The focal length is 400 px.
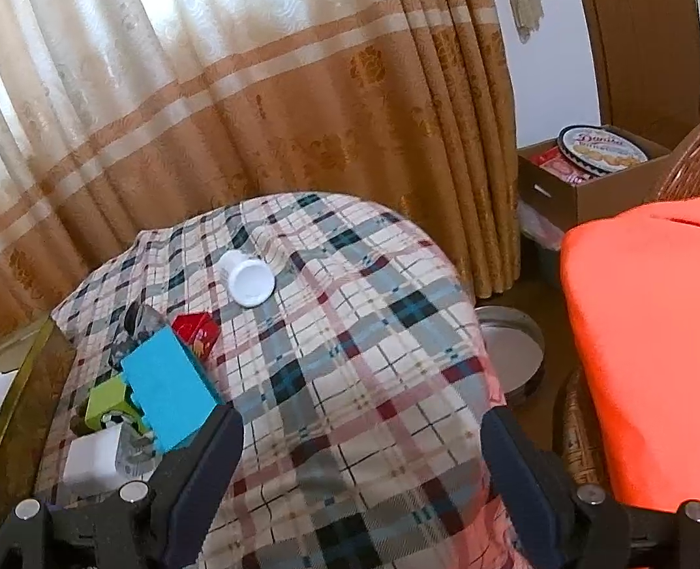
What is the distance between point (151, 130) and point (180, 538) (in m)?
0.659

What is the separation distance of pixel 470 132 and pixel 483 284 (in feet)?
1.250

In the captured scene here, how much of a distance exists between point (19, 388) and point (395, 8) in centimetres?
75.6

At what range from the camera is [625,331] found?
0.959ft

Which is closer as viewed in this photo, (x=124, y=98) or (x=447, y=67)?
(x=124, y=98)

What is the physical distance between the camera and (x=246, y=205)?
18.02 inches

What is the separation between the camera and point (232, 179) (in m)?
0.642

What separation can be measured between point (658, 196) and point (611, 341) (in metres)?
0.199

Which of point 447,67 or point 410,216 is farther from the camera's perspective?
point 410,216

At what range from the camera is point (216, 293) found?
33.3 cm

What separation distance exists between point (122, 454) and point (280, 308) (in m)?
0.145

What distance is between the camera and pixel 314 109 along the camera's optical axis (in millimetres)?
702

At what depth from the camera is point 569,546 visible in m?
0.057

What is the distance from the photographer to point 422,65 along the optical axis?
2.152 ft

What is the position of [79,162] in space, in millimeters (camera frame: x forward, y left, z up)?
(552, 463, 214)

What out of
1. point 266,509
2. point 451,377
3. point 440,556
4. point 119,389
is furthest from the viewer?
point 119,389

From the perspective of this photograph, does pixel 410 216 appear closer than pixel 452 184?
No

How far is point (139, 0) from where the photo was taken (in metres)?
0.445

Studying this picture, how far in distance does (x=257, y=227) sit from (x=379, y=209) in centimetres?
12.4

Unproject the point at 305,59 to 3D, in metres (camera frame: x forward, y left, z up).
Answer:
(0.642, 0.082, 0.407)

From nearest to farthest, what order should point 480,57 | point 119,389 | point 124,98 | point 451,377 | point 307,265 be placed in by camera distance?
1. point 451,377
2. point 119,389
3. point 307,265
4. point 124,98
5. point 480,57

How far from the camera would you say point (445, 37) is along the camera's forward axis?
639mm

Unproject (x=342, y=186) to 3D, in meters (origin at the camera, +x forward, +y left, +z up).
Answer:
(0.793, 0.015, 0.197)
